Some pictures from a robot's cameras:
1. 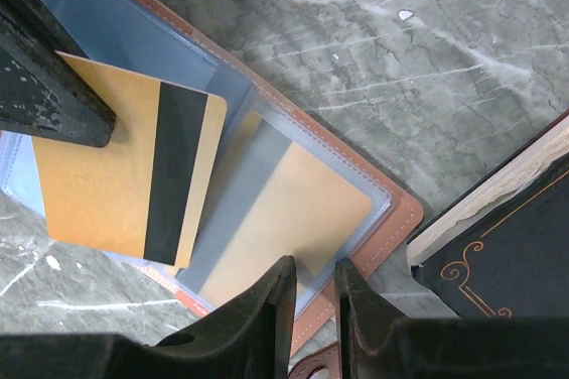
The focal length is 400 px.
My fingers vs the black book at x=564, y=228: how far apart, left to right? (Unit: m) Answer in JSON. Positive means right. {"right_m": 0.072}
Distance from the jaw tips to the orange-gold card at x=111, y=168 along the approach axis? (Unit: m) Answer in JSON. {"estimate_m": 0.012}
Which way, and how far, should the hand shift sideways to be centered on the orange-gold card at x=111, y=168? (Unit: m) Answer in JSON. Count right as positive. {"right_m": -0.069}
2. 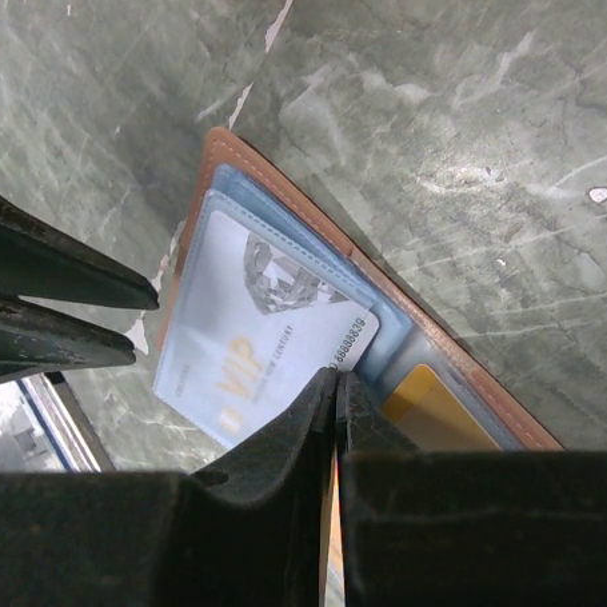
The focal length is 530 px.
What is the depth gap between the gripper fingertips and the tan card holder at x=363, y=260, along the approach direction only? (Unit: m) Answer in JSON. {"estimate_m": 0.017}
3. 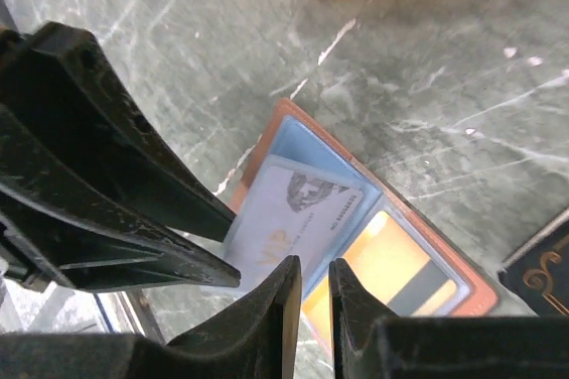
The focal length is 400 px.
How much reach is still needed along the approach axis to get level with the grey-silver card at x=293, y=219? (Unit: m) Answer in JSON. {"estimate_m": 0.044}
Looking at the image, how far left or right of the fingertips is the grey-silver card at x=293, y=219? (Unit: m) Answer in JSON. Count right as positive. {"right_m": -0.015}
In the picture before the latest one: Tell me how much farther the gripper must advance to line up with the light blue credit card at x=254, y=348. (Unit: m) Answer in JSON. {"estimate_m": 0.012}
